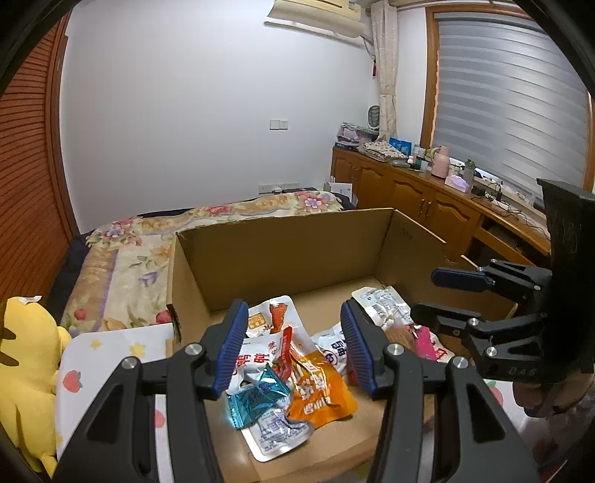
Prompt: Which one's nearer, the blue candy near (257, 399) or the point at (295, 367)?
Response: the blue candy near (257, 399)

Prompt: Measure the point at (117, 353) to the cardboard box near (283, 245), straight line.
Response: 261mm

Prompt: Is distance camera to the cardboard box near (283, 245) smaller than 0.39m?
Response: yes

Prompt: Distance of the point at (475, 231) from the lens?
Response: 1013mm

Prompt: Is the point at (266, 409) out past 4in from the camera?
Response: yes

